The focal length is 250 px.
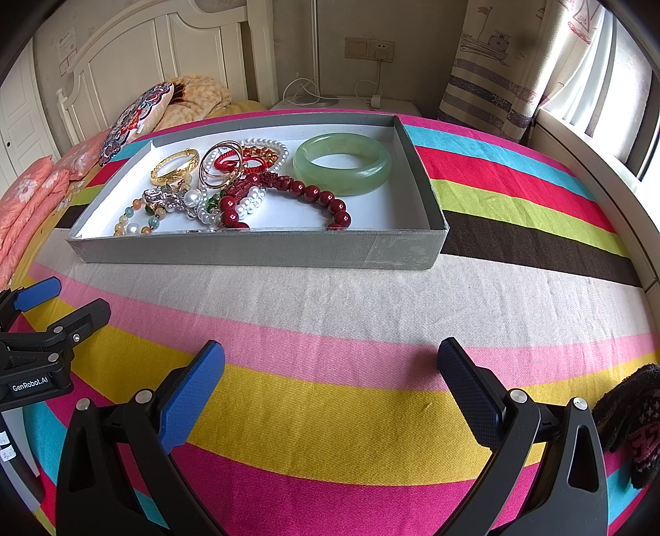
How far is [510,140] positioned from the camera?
0.361m

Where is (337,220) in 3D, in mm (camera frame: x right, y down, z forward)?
(5, -33, 154)

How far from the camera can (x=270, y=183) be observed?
0.172m

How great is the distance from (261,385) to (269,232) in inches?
2.84

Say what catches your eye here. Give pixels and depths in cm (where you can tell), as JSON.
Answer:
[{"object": "gold bangle", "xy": [175, 165]}, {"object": "dark red bead bracelet", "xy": [305, 192]}, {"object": "dark knitted glove", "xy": [631, 421]}, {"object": "green jade bangle", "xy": [342, 163]}, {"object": "shallow grey box", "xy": [256, 250], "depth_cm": 13.2}]

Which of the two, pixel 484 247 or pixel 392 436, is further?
pixel 484 247

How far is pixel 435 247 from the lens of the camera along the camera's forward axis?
0.123 meters

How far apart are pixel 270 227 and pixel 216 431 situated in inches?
4.88

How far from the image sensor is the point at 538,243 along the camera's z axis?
0.154 metres

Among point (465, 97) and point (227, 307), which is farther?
point (465, 97)

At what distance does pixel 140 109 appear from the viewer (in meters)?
0.502

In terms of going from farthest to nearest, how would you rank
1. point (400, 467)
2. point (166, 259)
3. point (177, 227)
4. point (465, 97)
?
1. point (465, 97)
2. point (177, 227)
3. point (166, 259)
4. point (400, 467)

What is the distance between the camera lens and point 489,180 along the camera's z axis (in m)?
0.203

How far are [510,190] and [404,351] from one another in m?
0.204

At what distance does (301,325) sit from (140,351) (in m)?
0.098

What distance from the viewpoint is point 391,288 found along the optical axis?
0.442 feet

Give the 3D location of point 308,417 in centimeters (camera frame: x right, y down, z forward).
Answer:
(-0.9, 6.2, 9.8)

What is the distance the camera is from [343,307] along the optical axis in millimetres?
129
